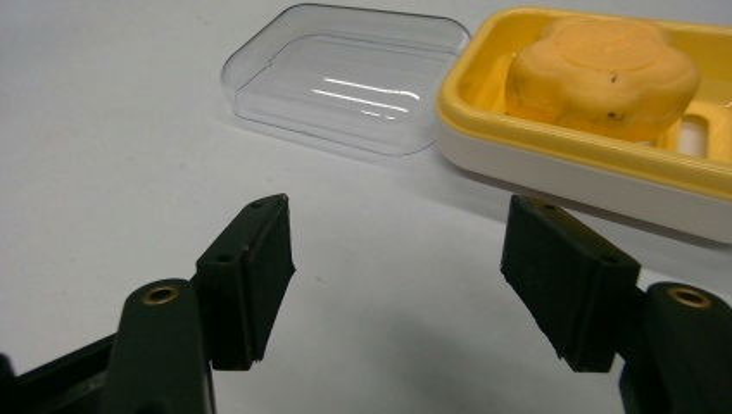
**Question:** how much farther is pixel column 301, row 197 compared to the dish located at column 594, row 164
A rough figure will do.
**Answer:** 48mm

**Question:** how much farther is pixel column 682, row 76 compared to pixel column 587, row 318
A rough figure will do.
**Answer:** 57mm

**Question:** how much farther is pixel column 280, row 116 compared to pixel column 427, row 219
A rough figure will do.
**Answer:** 55mm

**Question:** how much farther is pixel column 339, row 278 compared to pixel column 365, row 378
A rough figure will do.
**Answer:** 24mm

**Question:** In this picture, how far from the camera is the soap located at column 601, row 75? A rough figure will do.
**Answer:** 129mm

**Question:** What is the Euclidean distance between the soap located at column 601, row 75 and the dish located at column 594, row 164? A rough figure will do.
**Answer:** 32mm

**Question:** what is distance between pixel column 301, row 197 and pixel column 339, row 278
A rough figure will do.
**Answer:** 47mm

